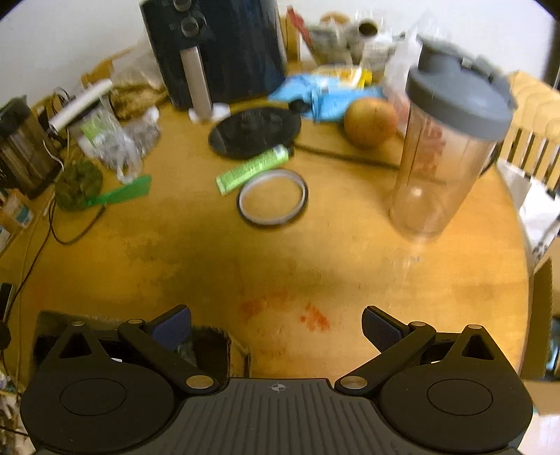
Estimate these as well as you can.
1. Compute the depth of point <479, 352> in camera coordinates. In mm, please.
64mm.
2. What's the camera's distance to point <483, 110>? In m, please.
0.104m.
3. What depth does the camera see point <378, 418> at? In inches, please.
1.7in.
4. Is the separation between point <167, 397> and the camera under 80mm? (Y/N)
Y.
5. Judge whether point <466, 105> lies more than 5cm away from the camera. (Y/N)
Y.
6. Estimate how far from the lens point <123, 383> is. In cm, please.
4.7cm.
